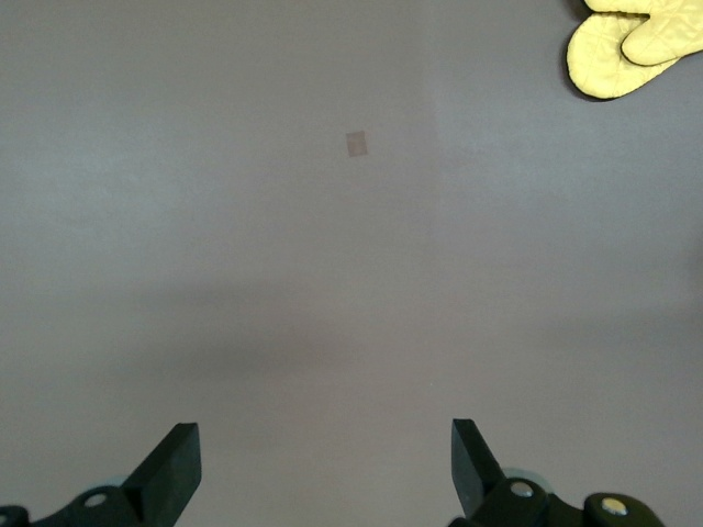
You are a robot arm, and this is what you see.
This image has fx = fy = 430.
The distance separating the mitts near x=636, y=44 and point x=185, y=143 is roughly 55.3 cm.
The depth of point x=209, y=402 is 59.0 cm.
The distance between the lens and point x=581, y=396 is 56.5 cm.
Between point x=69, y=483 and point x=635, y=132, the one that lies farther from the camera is point x=69, y=483.
